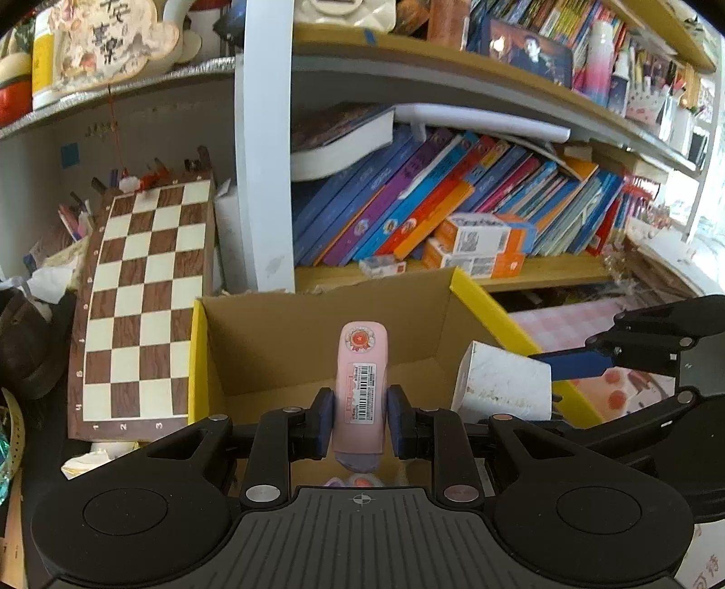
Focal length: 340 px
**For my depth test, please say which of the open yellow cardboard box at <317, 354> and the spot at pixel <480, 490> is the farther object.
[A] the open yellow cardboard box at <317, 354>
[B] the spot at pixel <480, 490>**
[A] the open yellow cardboard box at <317, 354>

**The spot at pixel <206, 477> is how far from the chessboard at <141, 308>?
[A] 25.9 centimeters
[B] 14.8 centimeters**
[A] 25.9 centimeters

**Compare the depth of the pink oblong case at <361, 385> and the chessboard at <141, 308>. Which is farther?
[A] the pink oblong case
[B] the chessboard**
[B] the chessboard

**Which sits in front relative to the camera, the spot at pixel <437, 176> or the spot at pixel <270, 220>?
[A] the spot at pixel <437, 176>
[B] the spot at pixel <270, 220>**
[B] the spot at pixel <270, 220>

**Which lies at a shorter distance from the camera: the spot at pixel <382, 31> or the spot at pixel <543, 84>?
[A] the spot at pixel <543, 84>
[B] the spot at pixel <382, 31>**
[B] the spot at pixel <382, 31>

